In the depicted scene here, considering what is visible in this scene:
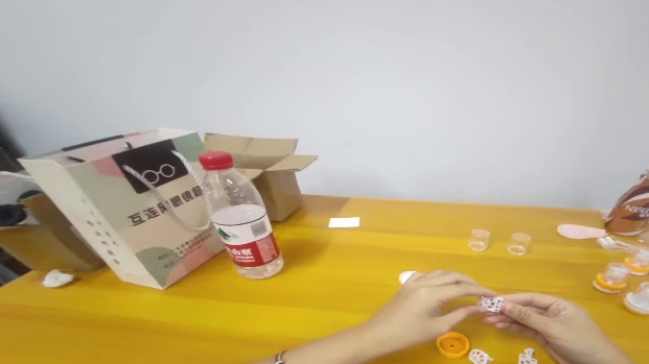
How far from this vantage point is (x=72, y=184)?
393mm

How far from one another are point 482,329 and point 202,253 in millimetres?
415

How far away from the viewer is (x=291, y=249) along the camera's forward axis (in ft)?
1.786

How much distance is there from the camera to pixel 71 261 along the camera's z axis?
544mm

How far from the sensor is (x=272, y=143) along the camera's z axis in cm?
70.4

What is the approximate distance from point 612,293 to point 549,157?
38.08 inches

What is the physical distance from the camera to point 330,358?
0.245 meters

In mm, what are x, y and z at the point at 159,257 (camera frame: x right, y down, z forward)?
(-209, 136, 469)

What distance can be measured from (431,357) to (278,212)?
0.423 meters

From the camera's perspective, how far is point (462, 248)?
48.3cm

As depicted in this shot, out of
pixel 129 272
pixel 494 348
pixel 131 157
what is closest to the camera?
pixel 494 348

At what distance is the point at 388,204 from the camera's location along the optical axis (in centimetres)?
67.8

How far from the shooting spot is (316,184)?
1587 mm

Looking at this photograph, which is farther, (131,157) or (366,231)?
(366,231)

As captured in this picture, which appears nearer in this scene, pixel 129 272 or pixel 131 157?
pixel 131 157

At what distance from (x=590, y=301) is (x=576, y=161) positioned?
1.015 m

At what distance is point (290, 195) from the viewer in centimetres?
66.7

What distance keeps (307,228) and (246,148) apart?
0.252 meters

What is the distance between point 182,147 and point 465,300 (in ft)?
1.392

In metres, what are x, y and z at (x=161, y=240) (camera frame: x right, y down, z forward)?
(-0.203, 0.104, 0.467)

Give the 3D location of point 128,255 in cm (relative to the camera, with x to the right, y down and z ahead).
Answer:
(-23.3, 12.4, 44.8)

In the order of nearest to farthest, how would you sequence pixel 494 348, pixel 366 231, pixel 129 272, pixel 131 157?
pixel 494 348, pixel 131 157, pixel 129 272, pixel 366 231
